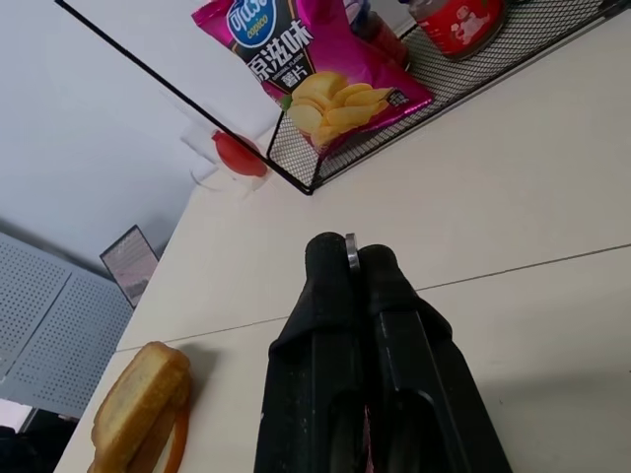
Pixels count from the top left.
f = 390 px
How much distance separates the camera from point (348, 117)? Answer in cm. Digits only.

37.1

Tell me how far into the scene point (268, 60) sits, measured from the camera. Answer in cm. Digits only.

34.9

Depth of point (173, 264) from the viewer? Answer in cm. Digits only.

72.5

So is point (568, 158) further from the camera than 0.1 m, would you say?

yes

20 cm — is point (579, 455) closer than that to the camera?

yes

